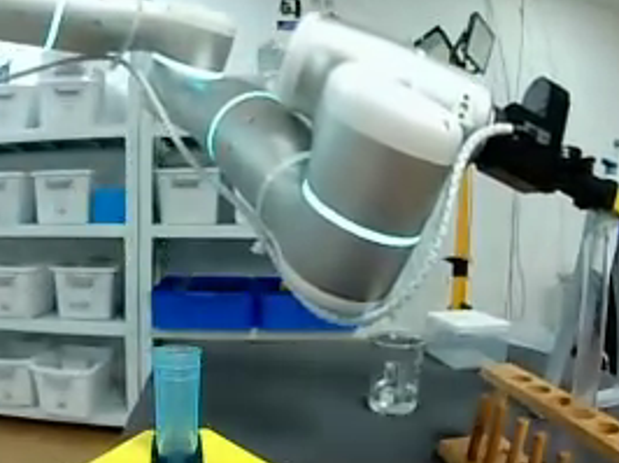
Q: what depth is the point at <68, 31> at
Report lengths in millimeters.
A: 534 mm
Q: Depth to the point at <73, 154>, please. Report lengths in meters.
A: 2.26 m
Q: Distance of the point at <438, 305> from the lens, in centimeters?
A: 263 cm
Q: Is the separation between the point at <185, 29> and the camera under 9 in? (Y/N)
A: N
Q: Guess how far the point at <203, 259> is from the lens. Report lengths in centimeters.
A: 249 cm
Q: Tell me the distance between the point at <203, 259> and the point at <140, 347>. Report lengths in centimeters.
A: 69 cm
